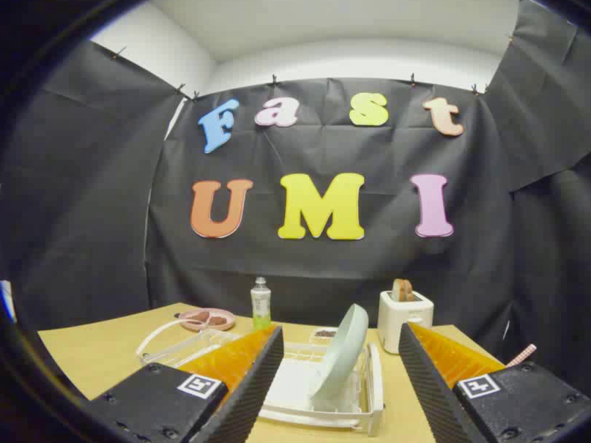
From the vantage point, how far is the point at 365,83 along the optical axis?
105.0 centimetres

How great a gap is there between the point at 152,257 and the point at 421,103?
1654 millimetres

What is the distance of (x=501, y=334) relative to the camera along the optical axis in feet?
2.06

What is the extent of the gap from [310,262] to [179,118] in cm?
125.1

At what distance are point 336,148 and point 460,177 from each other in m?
0.58

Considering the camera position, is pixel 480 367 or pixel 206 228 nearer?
pixel 480 367

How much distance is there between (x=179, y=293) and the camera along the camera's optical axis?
3.189ft

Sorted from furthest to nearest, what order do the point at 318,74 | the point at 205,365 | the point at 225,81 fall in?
the point at 225,81
the point at 318,74
the point at 205,365

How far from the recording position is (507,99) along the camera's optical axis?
0.62m

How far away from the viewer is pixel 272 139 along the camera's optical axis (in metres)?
1.05

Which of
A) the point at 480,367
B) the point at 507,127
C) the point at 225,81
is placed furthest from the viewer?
the point at 225,81

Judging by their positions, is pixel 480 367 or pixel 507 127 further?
pixel 507 127

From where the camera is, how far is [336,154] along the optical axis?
99.2 cm

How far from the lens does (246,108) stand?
1.12m

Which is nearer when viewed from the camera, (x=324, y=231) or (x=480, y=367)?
(x=480, y=367)

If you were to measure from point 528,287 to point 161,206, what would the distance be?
173.5 cm

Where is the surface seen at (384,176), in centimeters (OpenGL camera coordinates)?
(36.9, 22.8, -94.2)

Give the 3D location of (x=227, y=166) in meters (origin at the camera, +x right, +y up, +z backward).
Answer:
(-0.329, 0.294, -1.054)

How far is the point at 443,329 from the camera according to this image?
59.4 centimetres

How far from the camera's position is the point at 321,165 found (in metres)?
0.99

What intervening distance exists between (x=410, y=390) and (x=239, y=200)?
968 millimetres

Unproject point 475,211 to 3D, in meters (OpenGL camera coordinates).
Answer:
(0.772, 0.066, -0.807)

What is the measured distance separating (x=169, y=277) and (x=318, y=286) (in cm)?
71.4
